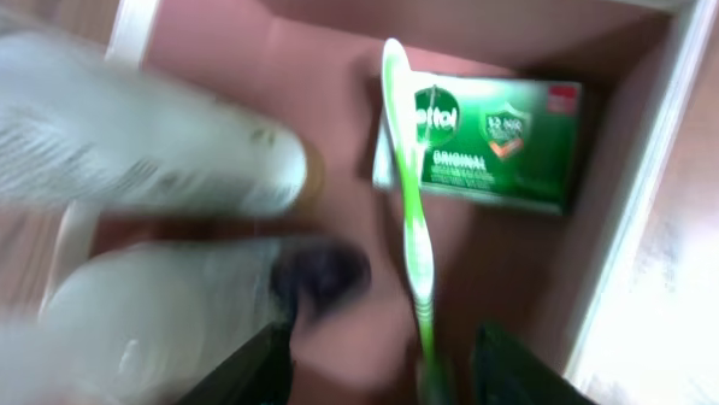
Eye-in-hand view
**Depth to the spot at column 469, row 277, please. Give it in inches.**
8 in

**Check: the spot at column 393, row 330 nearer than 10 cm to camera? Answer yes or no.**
No

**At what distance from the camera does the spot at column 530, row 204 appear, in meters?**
0.17 m

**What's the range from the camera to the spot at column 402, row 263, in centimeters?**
21 cm

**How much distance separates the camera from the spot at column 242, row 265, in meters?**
0.14 m

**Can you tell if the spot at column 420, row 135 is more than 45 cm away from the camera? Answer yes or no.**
No

